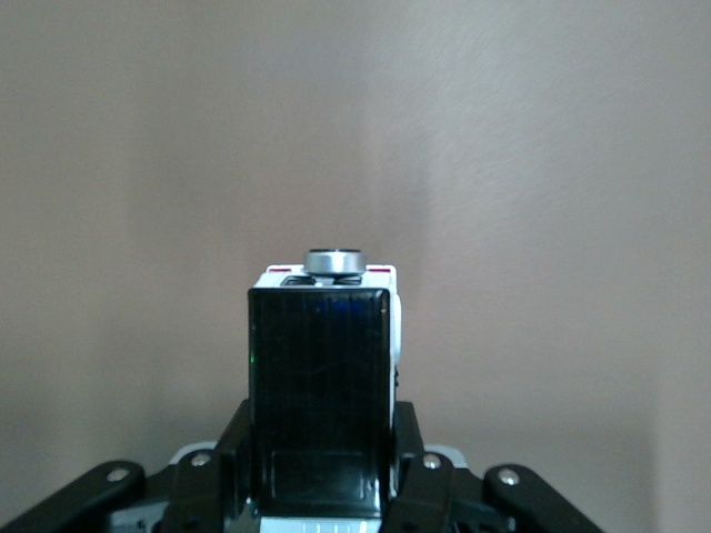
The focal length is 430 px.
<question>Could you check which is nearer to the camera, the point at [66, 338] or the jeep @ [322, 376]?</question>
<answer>The jeep @ [322, 376].</answer>
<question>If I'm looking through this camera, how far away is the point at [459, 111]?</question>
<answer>About 21.6 cm.</answer>
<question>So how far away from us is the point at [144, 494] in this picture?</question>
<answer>About 10.9 cm.</answer>
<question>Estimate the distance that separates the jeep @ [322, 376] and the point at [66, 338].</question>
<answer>About 18.1 cm.</answer>
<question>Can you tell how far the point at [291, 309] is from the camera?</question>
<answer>About 12.7 cm.</answer>
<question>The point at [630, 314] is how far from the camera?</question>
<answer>About 21.4 cm.</answer>
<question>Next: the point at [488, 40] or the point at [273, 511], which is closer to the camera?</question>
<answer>The point at [273, 511].</answer>
